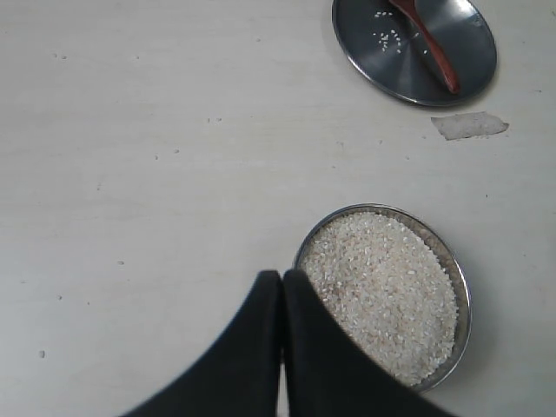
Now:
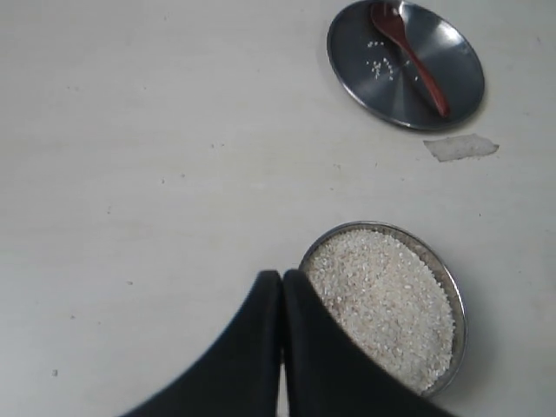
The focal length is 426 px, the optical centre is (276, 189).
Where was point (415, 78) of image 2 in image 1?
[424, 52]
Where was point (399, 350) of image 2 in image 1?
[400, 337]
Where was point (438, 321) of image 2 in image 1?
[441, 308]
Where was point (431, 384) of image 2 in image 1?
[431, 372]
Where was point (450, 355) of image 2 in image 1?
[452, 343]
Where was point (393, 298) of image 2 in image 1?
[396, 283]
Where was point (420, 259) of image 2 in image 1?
[425, 243]
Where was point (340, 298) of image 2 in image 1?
[340, 283]
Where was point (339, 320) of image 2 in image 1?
[339, 307]
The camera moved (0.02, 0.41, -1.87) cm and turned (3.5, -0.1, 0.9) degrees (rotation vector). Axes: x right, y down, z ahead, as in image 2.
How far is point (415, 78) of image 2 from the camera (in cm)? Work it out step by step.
In image 1: (424, 52)
Lens distortion: small
Corrected for the turn = (424, 52) rotated by (-3.5, 0.1, -0.9) degrees = (420, 78)
Parallax in x = 420 - 415 = 5 px, too small to triangulate
Depth ≈ 53.6 cm
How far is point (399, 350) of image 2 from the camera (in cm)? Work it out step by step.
In image 1: (400, 337)
Lens distortion: small
Corrected for the turn = (400, 337) rotated by (-3.5, 0.1, -0.9) degrees = (406, 365)
Parallax in y = 365 - 350 = 15 px
Pixels from centre = 365 - 189 = 176 px
Depth = (focal length · move down - pixels from centre · move ahead) / parallax = (426 · 0.41 - 176 · (-1.87)) / 15 = (174.66 - (-329.12)) / 15 = 503.78 / 15 = 33.6 cm
